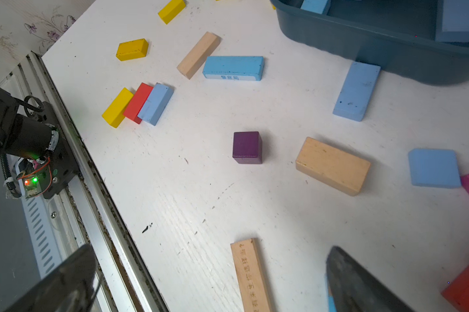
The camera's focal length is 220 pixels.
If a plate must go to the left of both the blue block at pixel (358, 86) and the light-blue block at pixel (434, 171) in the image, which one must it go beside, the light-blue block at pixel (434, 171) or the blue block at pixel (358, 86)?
the blue block

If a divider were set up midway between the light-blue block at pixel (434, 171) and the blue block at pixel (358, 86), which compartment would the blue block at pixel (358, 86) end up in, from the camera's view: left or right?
left

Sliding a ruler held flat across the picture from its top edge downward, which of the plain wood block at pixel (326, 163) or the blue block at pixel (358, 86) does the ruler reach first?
the blue block

